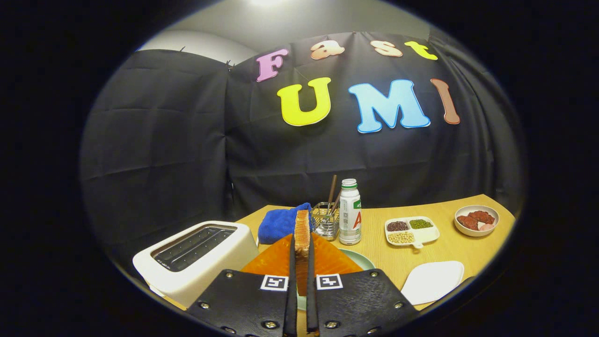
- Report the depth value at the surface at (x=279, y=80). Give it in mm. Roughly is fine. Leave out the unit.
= 779
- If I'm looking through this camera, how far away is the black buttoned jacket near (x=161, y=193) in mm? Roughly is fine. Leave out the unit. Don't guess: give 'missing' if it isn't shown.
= missing
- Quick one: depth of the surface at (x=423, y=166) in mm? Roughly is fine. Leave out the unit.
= 540
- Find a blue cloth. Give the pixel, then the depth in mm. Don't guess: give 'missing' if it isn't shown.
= (x=278, y=224), 440mm
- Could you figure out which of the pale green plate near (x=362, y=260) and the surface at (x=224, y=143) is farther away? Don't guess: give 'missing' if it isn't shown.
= surface at (x=224, y=143)
